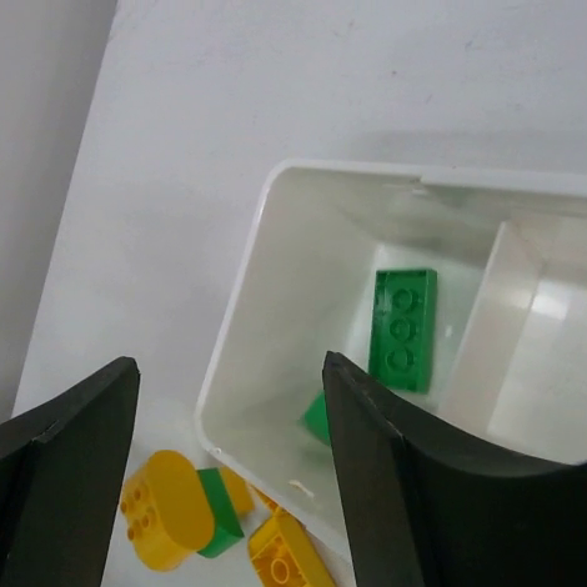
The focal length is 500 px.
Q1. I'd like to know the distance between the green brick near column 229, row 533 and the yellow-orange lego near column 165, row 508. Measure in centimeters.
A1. 4.7 centimeters

